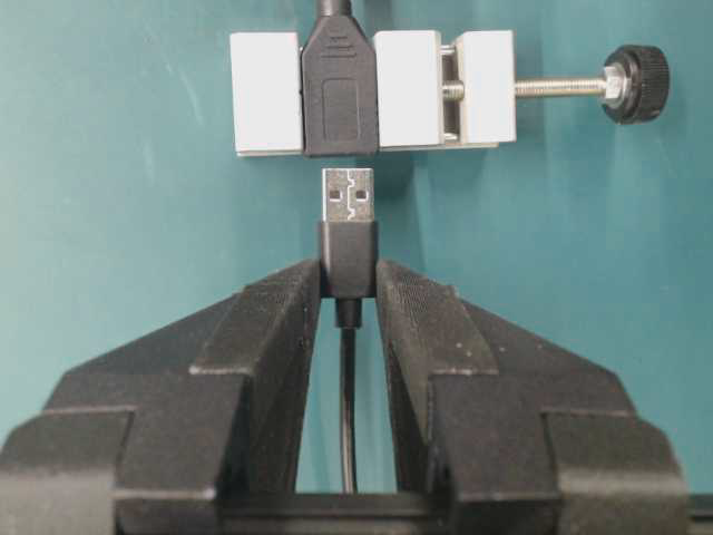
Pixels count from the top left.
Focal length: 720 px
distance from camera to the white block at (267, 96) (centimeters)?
About 16.2 cm
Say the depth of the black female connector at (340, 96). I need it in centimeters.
About 16.5 cm
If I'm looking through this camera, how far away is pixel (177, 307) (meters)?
About 0.183 m
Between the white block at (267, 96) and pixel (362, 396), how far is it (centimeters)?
About 8.0 cm
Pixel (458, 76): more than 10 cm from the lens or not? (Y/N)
Y
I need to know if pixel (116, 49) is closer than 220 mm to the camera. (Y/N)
Y
